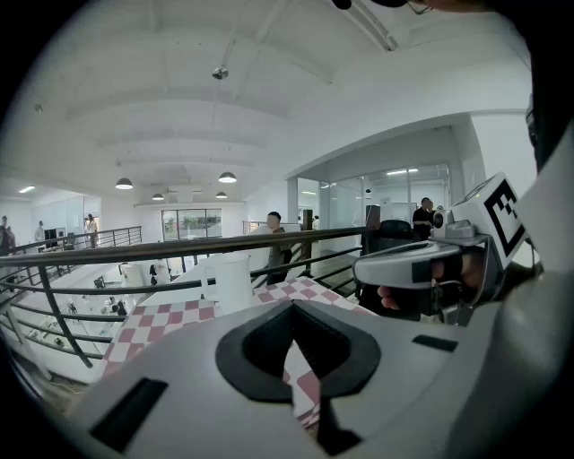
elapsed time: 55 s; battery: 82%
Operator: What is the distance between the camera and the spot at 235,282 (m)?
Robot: 0.47
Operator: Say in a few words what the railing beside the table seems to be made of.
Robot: Dark painted metal
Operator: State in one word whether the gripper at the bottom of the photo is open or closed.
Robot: Open
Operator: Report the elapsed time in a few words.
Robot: 55 s
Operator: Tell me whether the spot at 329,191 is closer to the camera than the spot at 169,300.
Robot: no
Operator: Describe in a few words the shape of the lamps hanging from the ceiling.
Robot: Dome-shaped
